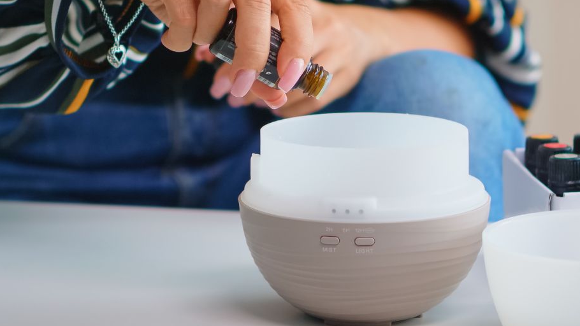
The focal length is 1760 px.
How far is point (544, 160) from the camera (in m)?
1.00
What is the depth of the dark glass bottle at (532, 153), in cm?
103.6
